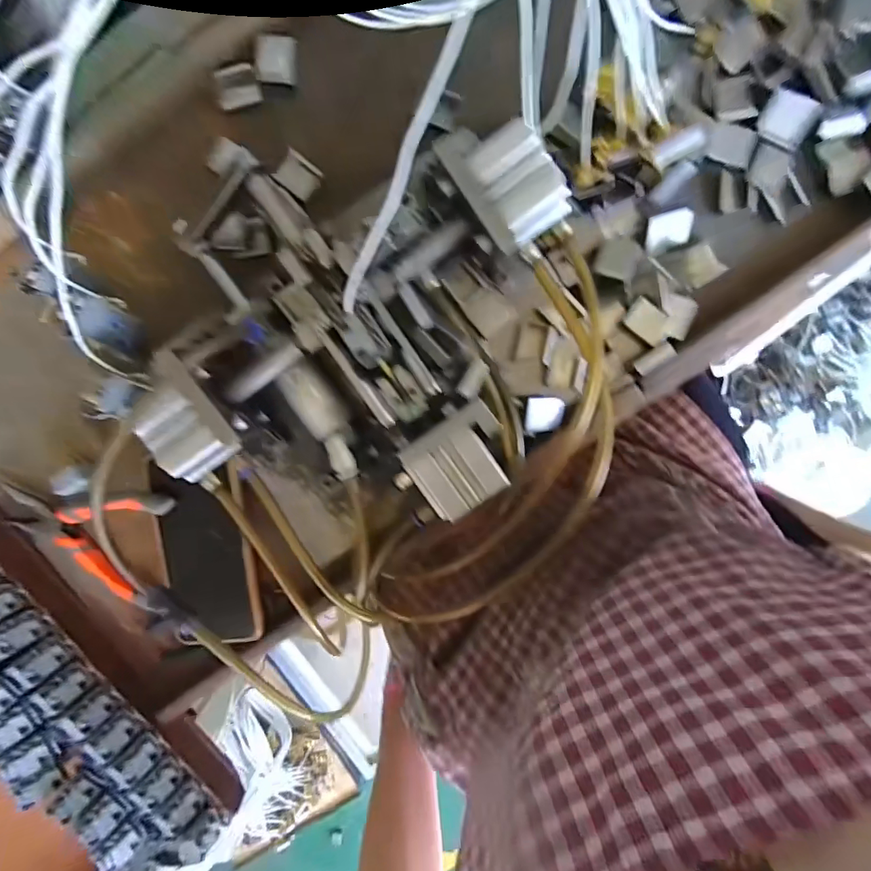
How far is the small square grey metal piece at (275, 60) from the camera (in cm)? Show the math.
Edge pixels: (275, 33), (275, 85)
True size ≈ 3.8 cm
Apparent size = 85 − 33 = 52 px
Focal length ≈ 470 px
Depth = focal length × true size / apparent size = 470 × 3.8 / 52 = 34.3 cm
